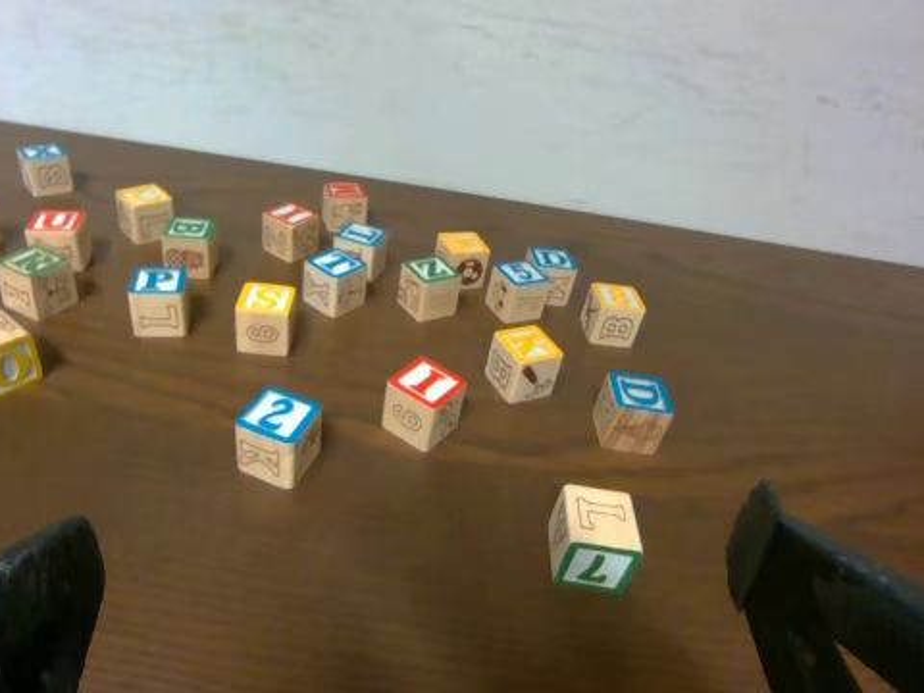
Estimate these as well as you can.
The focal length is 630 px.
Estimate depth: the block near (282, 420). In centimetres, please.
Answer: about 27.9 centimetres
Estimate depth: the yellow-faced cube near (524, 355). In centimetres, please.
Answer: about 34.4 centimetres
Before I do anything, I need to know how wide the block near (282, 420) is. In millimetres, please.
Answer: about 39 millimetres
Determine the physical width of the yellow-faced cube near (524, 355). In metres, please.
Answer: about 0.041 metres
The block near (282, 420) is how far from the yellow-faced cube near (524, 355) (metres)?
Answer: about 0.140 metres
